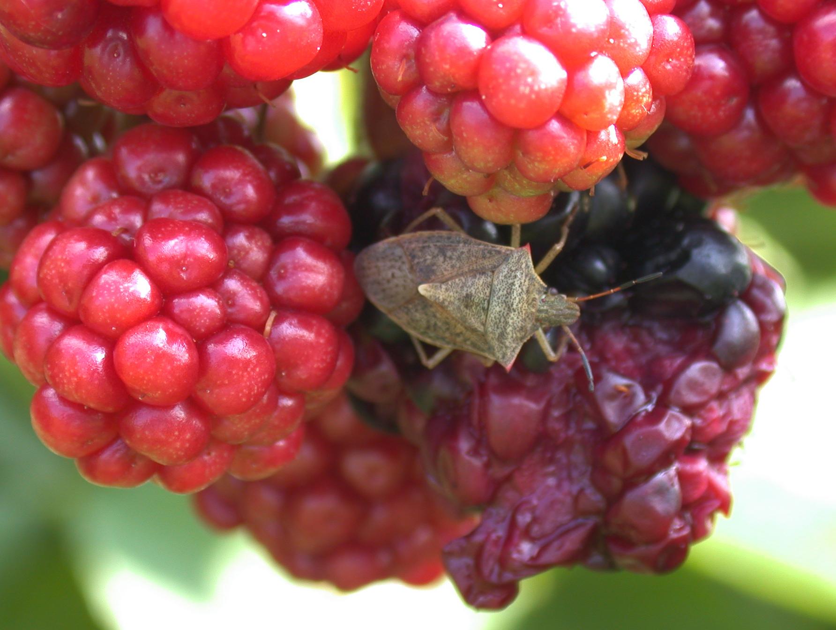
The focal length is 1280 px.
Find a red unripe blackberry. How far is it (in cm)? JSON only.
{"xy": [342, 506], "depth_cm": 7.5}
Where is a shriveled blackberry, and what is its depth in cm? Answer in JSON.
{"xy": [606, 434], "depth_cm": 6.2}
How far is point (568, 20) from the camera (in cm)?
5.1
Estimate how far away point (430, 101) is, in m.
0.053
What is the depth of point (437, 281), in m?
0.072
